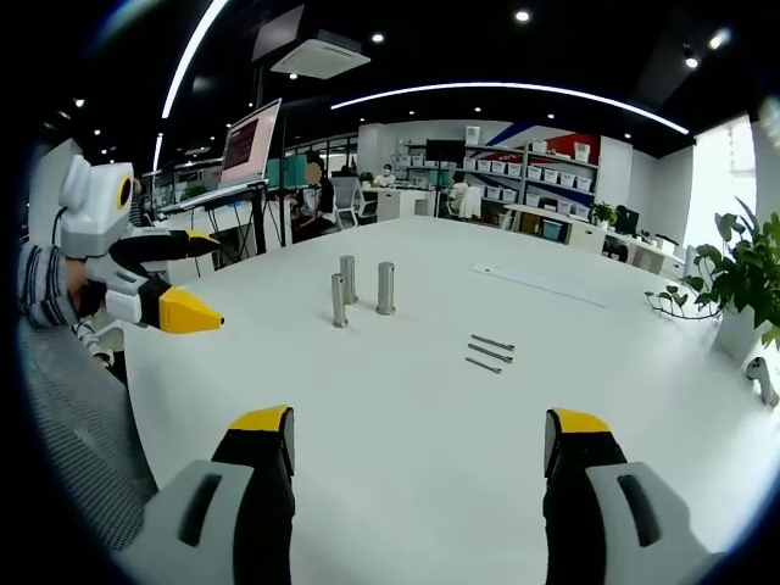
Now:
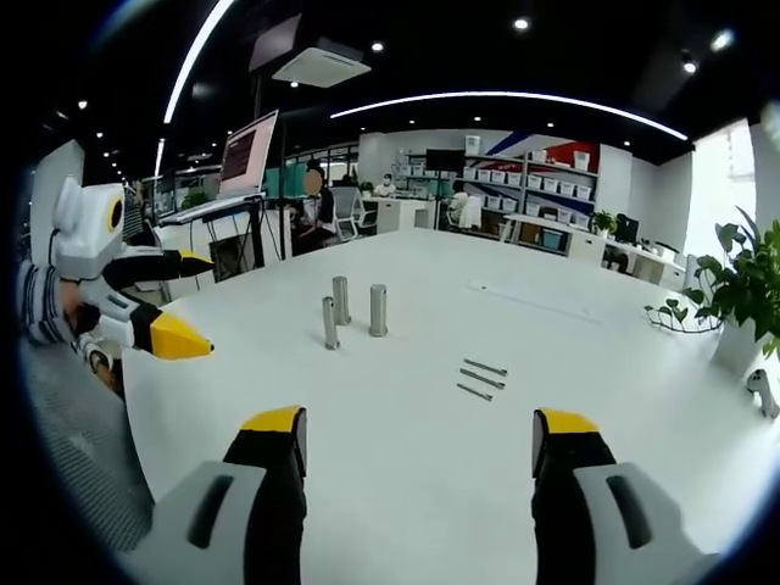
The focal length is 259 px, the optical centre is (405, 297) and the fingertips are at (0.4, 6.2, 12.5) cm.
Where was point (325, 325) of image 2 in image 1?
[333, 302]
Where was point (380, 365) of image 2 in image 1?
[389, 341]
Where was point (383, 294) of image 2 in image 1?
[391, 271]
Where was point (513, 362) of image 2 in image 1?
[520, 340]
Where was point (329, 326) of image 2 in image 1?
[338, 303]
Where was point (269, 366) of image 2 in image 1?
[277, 345]
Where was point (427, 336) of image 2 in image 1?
[434, 314]
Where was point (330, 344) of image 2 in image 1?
[339, 322]
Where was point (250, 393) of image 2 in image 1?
[257, 372]
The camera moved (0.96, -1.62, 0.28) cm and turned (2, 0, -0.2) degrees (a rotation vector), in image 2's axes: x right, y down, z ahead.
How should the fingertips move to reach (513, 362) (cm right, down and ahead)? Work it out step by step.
Same point in image 1: (520, 340)
Lens distortion: too large to triangulate
Depth by eye ~ 28.4 cm
Right of the camera ~ 13.0 cm
Down from the camera ~ 7.8 cm
Offset = (right, down, depth) - fingertips = (13.0, 7.8, 28.4) - (0.4, 6.2, 12.5) = (12.6, 1.6, 15.9) cm
Between the fingers? no
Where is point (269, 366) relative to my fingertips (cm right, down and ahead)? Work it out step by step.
Same point in image 1: (277, 345)
Lens distortion: too large to triangulate
Depth by eye ~ 25.3 cm
Right of the camera ~ -15.1 cm
Down from the camera ~ 7.6 cm
Offset = (right, down, depth) - fingertips = (-15.1, 7.6, 25.3) - (0.4, 6.2, 12.5) = (-15.5, 1.4, 12.8) cm
Between the fingers? no
